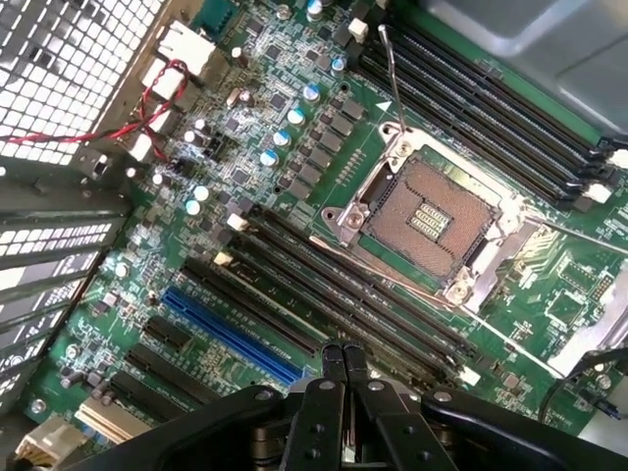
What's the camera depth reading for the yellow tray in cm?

not in this picture

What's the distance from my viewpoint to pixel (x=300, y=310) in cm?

approx. 22 cm

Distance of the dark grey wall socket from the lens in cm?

not visible

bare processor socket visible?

yes

